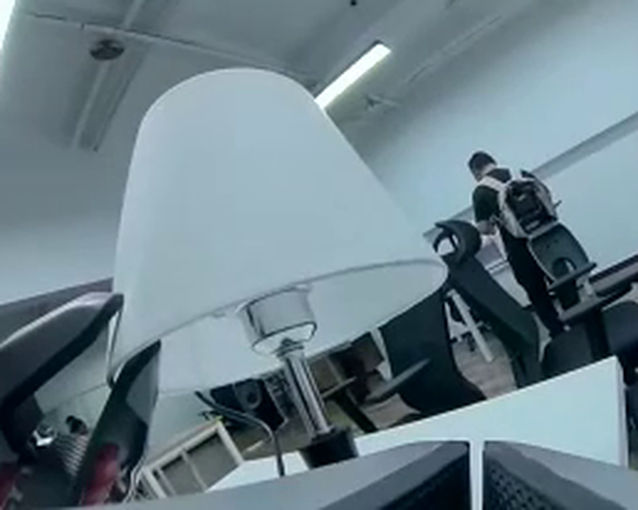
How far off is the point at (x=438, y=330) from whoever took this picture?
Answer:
1.28 metres
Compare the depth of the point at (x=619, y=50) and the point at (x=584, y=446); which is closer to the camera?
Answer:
The point at (x=584, y=446)
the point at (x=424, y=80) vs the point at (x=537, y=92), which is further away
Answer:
The point at (x=424, y=80)
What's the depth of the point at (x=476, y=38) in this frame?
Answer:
3.55 metres
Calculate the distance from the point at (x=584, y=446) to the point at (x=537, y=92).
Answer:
4.04 metres
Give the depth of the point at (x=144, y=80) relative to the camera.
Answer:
3.27 metres
